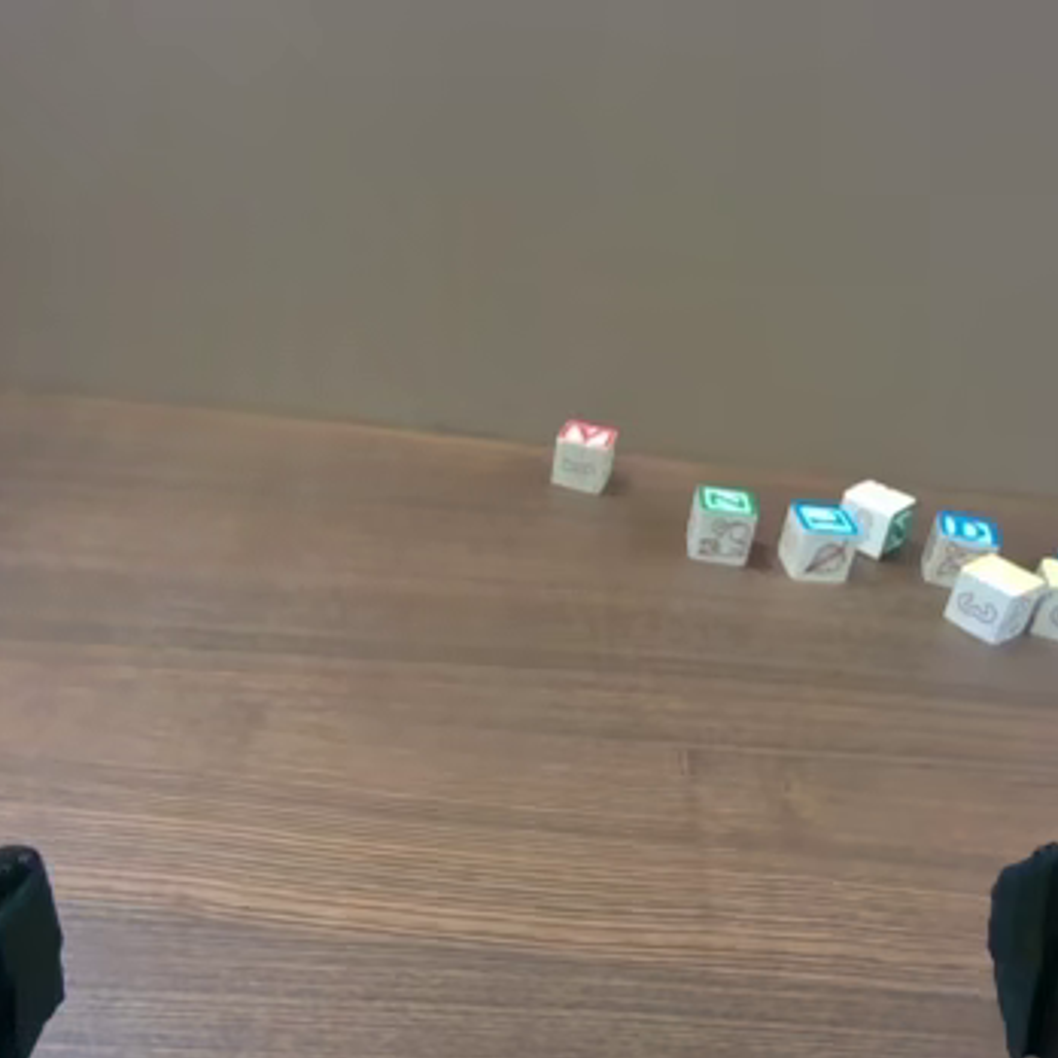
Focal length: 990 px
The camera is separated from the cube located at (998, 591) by 47.3 centimetres.
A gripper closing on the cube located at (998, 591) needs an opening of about 3.8 centimetres.
